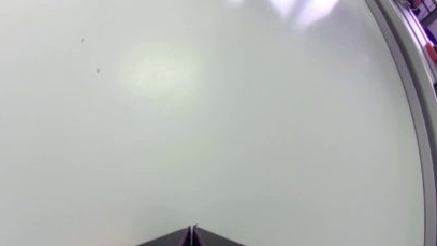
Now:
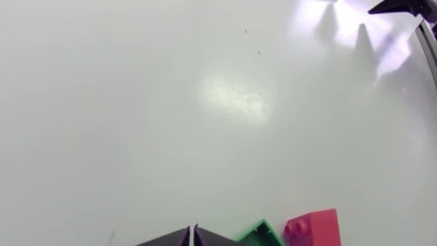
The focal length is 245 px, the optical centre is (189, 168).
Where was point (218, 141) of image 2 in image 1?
out of view
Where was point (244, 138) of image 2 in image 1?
[84, 233]
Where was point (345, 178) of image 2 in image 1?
[254, 243]
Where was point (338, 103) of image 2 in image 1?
[234, 116]
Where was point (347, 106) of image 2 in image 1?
[250, 116]
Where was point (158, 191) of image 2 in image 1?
out of view
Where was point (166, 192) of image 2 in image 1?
out of view
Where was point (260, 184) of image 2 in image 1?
out of view
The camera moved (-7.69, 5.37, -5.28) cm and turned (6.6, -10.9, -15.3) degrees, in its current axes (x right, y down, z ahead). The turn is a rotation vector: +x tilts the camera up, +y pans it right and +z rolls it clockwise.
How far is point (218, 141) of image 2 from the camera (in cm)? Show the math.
In image 1: out of view, so can't triangulate
Depth by eye ≈ 16.5 cm
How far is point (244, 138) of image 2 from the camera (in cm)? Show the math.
In image 1: (84, 233)
Lens distortion: too large to triangulate
Depth by eye ≈ 16.6 cm
